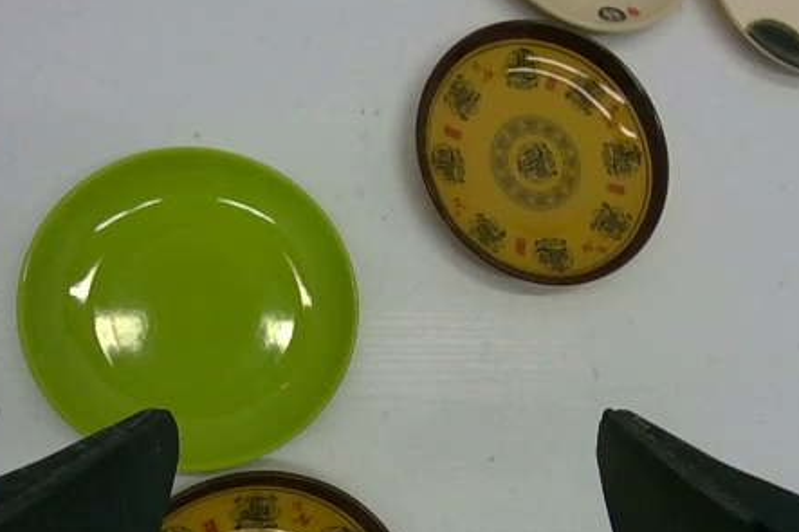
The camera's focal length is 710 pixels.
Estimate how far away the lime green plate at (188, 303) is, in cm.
31.2
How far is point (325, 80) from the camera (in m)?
0.368
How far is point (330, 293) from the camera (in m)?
0.345
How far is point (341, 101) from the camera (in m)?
0.369
